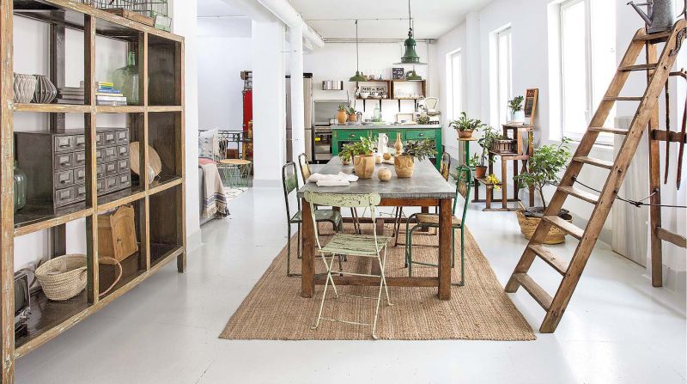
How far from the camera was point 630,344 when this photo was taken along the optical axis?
3.50m

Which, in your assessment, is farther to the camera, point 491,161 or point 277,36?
point 277,36

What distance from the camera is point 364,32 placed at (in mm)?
14961

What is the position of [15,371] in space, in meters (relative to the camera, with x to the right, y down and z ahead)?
(-1.80, 0.99, 3.18)

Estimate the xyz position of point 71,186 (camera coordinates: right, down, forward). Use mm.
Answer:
(-1688, -32, 3584)

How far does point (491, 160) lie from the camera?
880 centimetres

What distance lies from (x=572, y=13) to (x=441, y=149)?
247 inches

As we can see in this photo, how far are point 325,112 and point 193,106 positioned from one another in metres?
10.9

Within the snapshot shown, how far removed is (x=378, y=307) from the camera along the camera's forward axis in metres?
3.97

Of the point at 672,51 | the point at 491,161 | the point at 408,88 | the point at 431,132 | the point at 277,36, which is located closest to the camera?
the point at 672,51

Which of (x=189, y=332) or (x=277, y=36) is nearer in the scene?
(x=189, y=332)

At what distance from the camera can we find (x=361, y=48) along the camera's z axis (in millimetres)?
16656

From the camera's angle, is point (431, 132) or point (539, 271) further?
point (431, 132)

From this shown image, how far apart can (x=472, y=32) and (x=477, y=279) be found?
27.0 ft

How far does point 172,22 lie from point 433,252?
3.36m

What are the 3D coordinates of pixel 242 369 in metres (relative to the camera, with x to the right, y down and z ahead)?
(-0.56, 0.99, 3.20)

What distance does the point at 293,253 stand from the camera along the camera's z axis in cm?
584

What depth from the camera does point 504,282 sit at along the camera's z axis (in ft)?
15.7

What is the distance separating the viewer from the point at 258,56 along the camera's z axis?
36.0 feet

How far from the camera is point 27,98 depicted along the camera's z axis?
3.25 metres

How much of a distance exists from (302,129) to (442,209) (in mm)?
7705

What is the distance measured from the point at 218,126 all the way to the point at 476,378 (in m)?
13.4

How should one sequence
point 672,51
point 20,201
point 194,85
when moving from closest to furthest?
point 20,201
point 672,51
point 194,85
